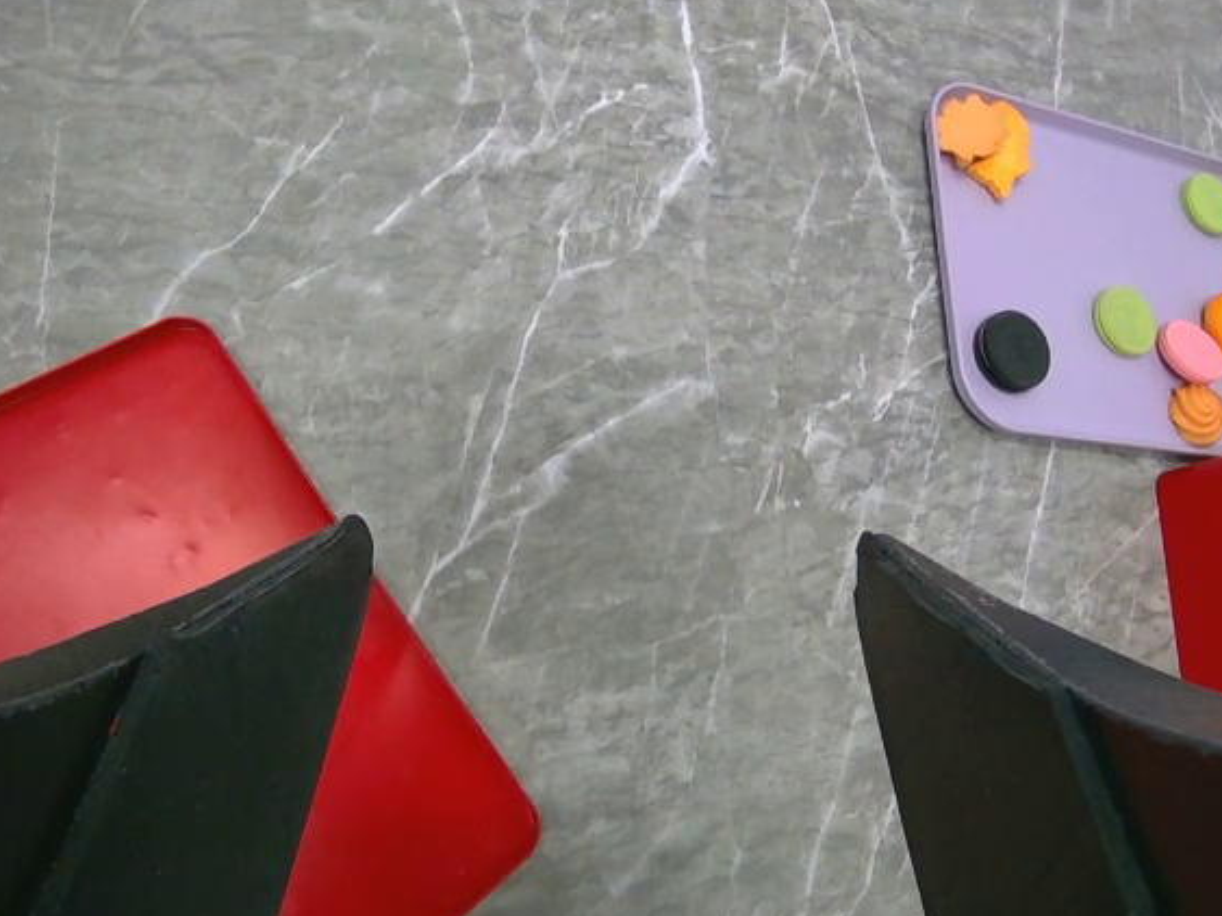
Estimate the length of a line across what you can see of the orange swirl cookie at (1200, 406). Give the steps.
True size ~ 3.7 cm
Opposite edges: (1200, 385), (1200, 446)
Size in pixels = 446 - 385 = 61 px
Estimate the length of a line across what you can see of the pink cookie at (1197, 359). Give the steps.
True size ~ 4.4 cm
Opposite edges: (1164, 326), (1216, 378)
Size in pixels = sqrt((1216 - 1164)**2 + (378 - 326)**2) = 74 px
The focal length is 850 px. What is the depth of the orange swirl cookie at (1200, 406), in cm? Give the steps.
Distance from the camera = focal length * true size / size in pixels = 850 * 3.7 / 61 = 51.6 cm
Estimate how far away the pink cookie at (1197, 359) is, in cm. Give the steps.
Distance from the camera = focal length * true size / size in pixels = 850 * 4.4 / 74 = 50.5 cm
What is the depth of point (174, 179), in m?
0.347
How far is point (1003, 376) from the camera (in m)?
0.458
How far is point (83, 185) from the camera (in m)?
0.334
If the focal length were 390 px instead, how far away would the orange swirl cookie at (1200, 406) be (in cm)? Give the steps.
Distance from the camera = focal length * true size / size in pixels = 390 * 3.7 / 61 = 23.7 cm
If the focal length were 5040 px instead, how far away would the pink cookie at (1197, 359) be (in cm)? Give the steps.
Distance from the camera = focal length * true size / size in pixels = 5040 * 4.4 / 74 = 299.7 cm
